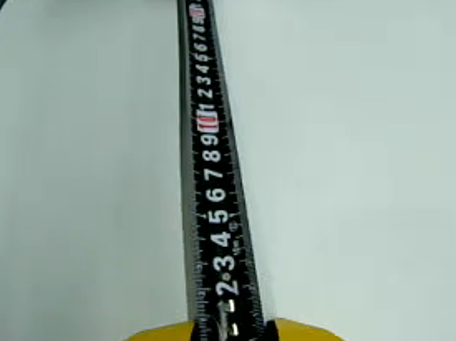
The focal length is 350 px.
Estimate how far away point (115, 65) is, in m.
0.210
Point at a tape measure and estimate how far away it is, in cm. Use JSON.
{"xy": [231, 321], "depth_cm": 11.6}
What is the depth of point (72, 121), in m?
0.185
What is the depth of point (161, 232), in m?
0.150
